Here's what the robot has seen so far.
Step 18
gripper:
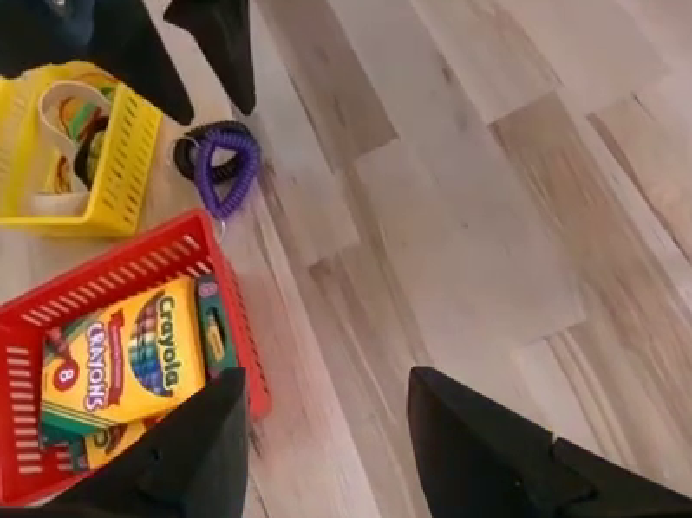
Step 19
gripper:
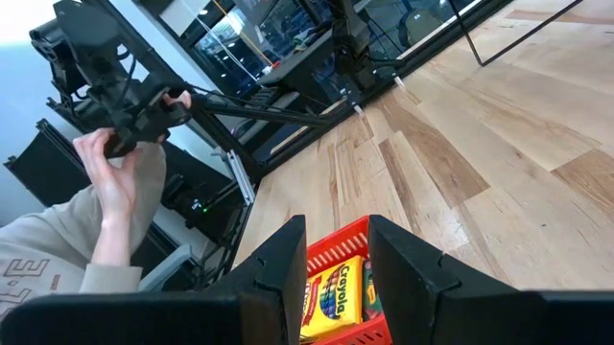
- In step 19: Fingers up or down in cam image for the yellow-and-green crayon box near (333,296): Down.
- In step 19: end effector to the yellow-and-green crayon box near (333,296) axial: 4.7 in.
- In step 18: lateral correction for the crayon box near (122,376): Left.
